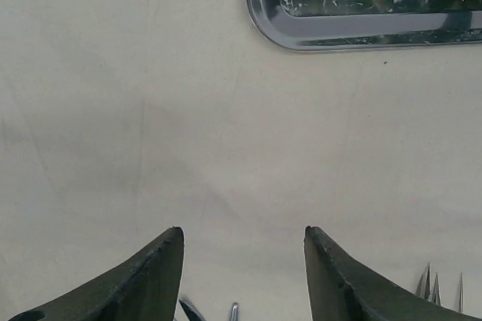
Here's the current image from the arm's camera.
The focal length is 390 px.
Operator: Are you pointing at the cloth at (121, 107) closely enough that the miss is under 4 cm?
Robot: nope
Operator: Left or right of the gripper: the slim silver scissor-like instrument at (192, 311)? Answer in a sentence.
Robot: To bring the tool in line with the slim silver scissor-like instrument at (192, 311), nudge it left.
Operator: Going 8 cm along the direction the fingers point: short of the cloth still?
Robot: yep
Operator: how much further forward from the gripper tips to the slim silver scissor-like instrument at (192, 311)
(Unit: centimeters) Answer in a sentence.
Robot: The axial distance from the jaws to the slim silver scissor-like instrument at (192, 311) is 3.0 cm.
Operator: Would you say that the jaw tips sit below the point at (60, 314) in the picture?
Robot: Nope.
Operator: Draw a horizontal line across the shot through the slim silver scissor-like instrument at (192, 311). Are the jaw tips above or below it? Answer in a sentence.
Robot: In the shot, the jaw tips are above the slim silver scissor-like instrument at (192, 311).
